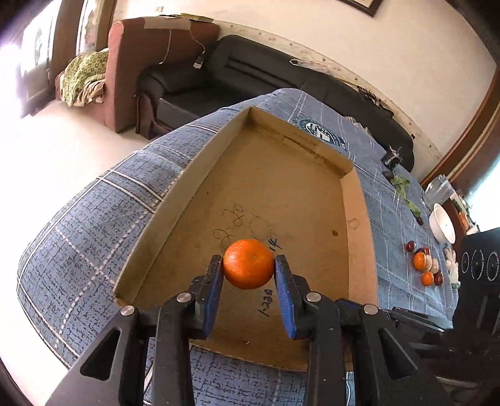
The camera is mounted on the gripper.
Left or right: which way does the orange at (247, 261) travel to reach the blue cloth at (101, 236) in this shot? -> left
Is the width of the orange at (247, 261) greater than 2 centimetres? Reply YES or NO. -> YES
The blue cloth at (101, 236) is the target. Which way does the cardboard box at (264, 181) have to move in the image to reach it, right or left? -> left
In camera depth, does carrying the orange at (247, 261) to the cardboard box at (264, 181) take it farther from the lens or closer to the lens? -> farther
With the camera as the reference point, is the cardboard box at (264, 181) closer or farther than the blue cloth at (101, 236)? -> farther
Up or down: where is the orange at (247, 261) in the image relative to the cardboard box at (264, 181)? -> down
